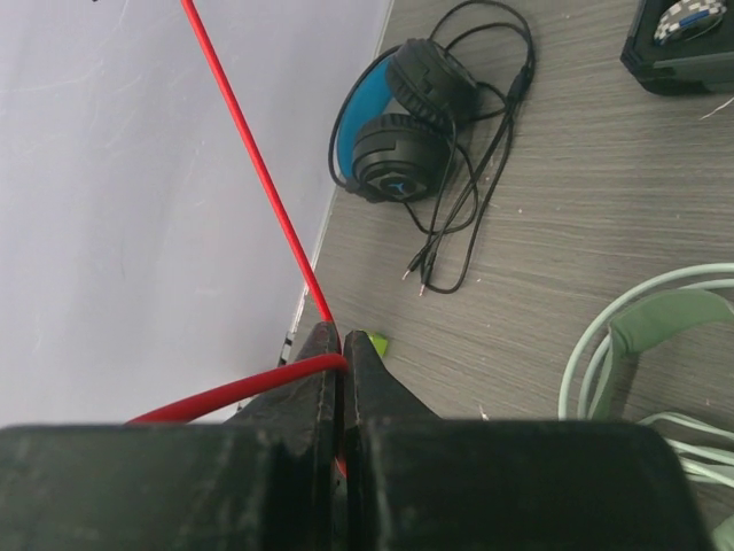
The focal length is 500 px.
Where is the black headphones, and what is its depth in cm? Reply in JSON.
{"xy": [396, 148], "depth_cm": 46.8}
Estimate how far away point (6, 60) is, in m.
0.505
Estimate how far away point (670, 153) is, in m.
0.363
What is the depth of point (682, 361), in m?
0.328
